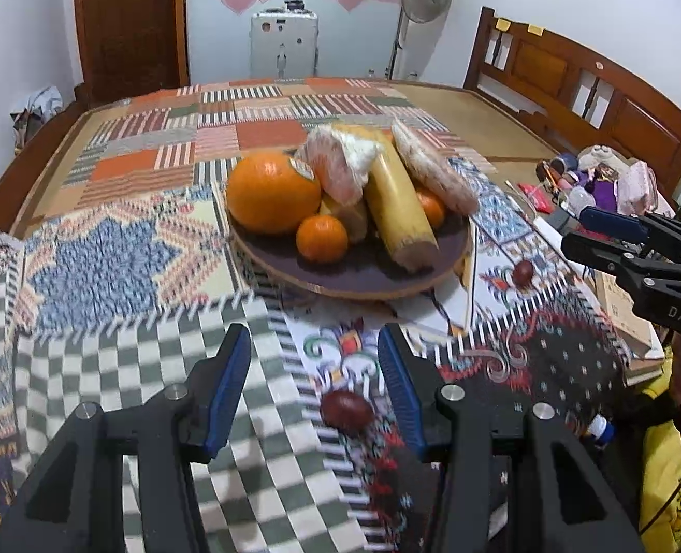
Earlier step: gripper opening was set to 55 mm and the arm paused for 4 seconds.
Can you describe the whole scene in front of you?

I see a bed or low platform covered with a patchwork of patterned cloth, with a dark plate of fruit on it and small dark red oval items lying nearby. Black gripper fingers with blue pads reach in from the bottom, and another gripper shows at the right. Behind are a wooden headboard, a white case, a fan and a brown door, with assorted clutter off to the right.

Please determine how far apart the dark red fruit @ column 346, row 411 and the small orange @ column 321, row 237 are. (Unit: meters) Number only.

0.105

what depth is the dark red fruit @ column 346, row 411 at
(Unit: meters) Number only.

0.148

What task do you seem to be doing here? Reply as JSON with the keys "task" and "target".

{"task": "picking up a small item, perhaps to put it with the others", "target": "dark red oval fruit lying on the cloth"}

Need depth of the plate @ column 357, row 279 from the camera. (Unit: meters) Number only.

0.207

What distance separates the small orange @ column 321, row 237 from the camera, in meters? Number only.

0.197

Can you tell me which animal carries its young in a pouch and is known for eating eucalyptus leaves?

The koala

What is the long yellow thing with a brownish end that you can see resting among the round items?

It looks like a banana, or a model of one.

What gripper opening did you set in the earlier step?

55 mm

